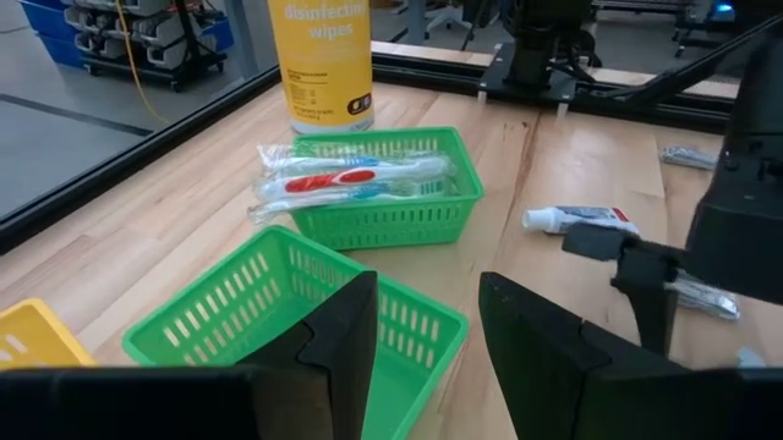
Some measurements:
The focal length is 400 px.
Q: Quick one: in the image, is the white toothpaste tube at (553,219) right of the yellow bin at (39,344) or left of it?
A: right
Q: Assuming the white toothpaste tube stays put, should the yellow bin at (39,344) be carried down or up in the picture to reach it?
A: up
Q: Does a forward translation of 15 centimeters carry the gripper's fingertips past the point level with the white toothpaste tube?
A: no
